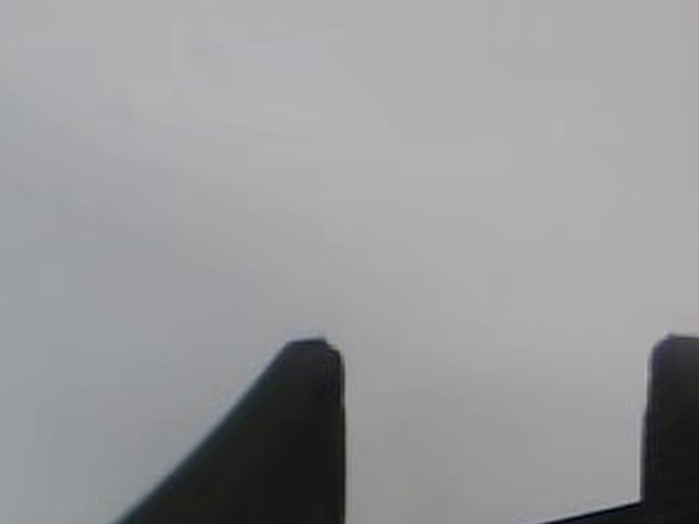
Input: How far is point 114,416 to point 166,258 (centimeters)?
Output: Roughly 5.2 centimeters
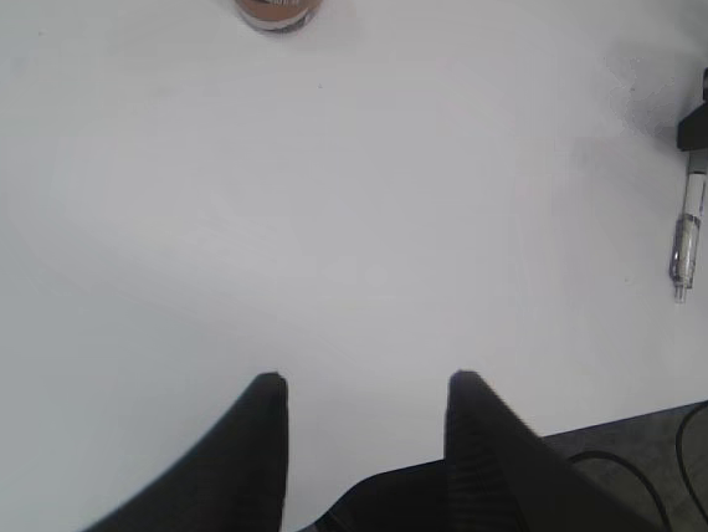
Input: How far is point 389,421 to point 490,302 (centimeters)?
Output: Roughly 10.6 centimeters
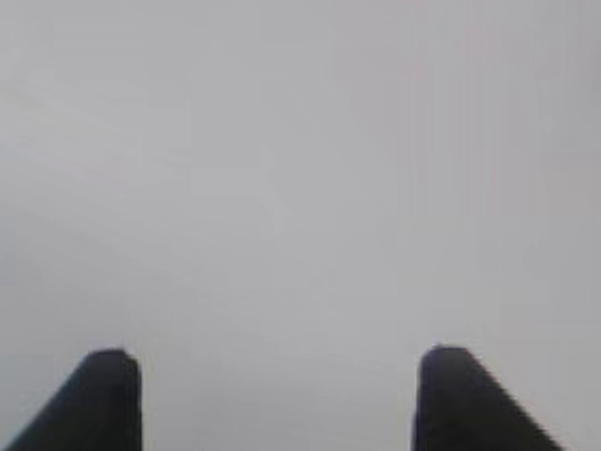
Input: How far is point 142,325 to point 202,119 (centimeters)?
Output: Roughly 8.0 centimeters
